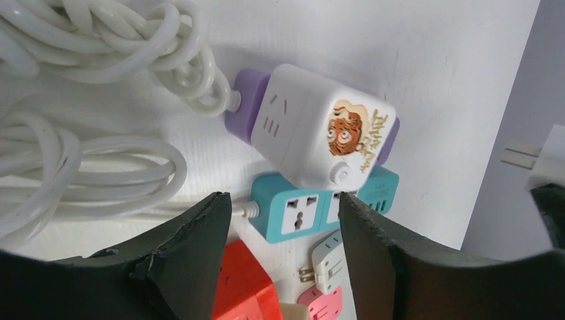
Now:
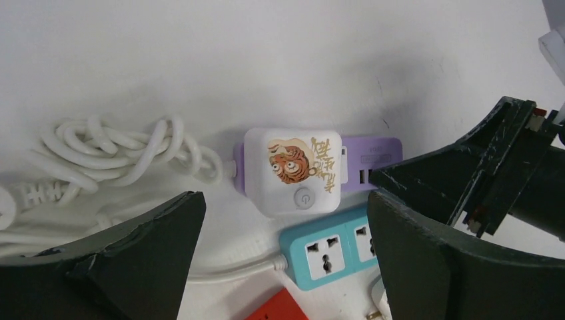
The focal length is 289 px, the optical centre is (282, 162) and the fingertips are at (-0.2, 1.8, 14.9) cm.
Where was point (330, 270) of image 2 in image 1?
[299, 227]
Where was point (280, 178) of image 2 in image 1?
[330, 146]
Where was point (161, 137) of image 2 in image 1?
[173, 34]
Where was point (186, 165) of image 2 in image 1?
[182, 83]
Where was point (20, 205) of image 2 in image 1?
out of view
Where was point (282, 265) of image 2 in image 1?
[253, 213]
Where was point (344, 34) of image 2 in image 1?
out of view
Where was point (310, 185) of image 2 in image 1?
[351, 160]
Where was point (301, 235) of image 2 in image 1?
[285, 188]
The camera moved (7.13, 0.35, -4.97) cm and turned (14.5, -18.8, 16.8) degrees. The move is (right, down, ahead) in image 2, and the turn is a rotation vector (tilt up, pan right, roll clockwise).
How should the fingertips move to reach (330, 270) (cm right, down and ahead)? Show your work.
Match in image 1: (299, 227)
Lens distortion: small
Without the rotation = (299, 227) rotated by (-14.5, 18.8, -16.8) degrees = (441, 295)
Shift in x = 441 - 330 = 111 px
Pixels from centre = 441 - 282 = 159 px
Depth = (focal length · move right - pixels from centre · move ahead) / shift = (289 · 7.13 - 159 · (-4.97)) / 111 = (2060.57 - (-790.23)) / 111 = 2850.8 / 111 = 25.7 cm
Right of the camera = (x - centre x) · depth / focal length = (330 - 282) · 25.7 / 289 = 4.3 cm
Down from the camera = (y - centre y) · depth / focal length = (270 - 162) · 25.7 / 289 = 9.6 cm
From the fingertips = (right, down, depth) - fingertips = (4.3, 9.6, 25.7) - (-0.2, 1.8, 14.9) = (4.5, 7.8, 10.8) cm
Between the fingers? no
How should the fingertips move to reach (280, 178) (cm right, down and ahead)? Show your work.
Match in image 1: (330, 146)
Lens distortion: small
Without the rotation = (330, 146) rotated by (-14.5, 18.8, -16.8) degrees = (441, 192)
Shift in x = 441 - 280 = 161 px
Pixels from centre = 441 - 282 = 159 px
Depth = (focal length · move right - pixels from centre · move ahead) / shift = (289 · 7.13 - 159 · (-4.97)) / 161 = (2060.57 - (-790.23)) / 161 = 2850.8 / 161 = 17.7 cm
Right of the camera = (x - centre x) · depth / focal length = (280 - 282) · 17.7 / 289 = -0.1 cm
Down from the camera = (y - centre y) · depth / focal length = (178 - 162) · 17.7 / 289 = 1.0 cm
From the fingertips = (right, down, depth) - fingertips = (-0.1, 1.0, 17.7) - (-0.2, 1.8, 14.9) = (0.1, -0.8, 2.8) cm
Between the fingers? no
